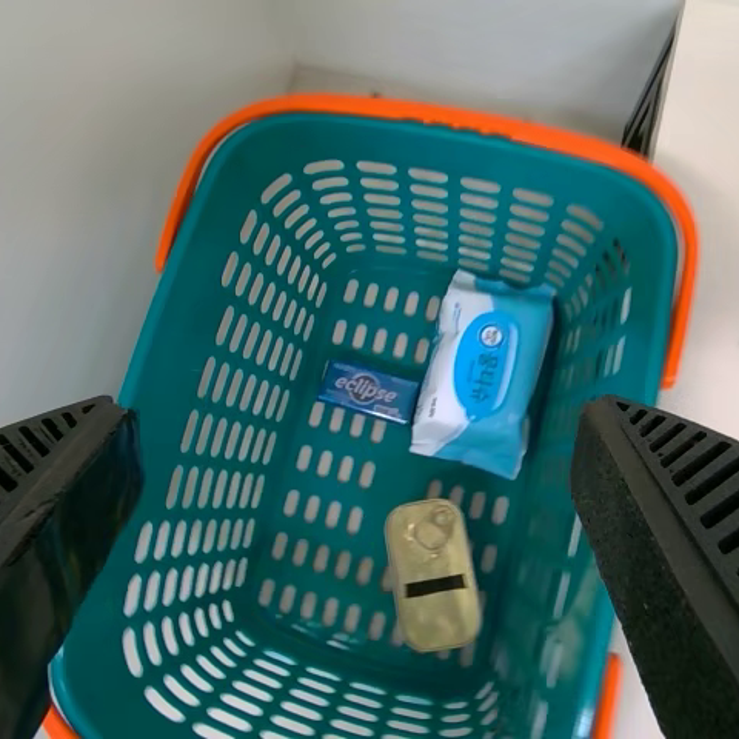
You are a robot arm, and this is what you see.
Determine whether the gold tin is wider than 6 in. no
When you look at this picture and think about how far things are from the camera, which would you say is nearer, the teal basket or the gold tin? the teal basket
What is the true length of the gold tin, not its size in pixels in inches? 4.0 in
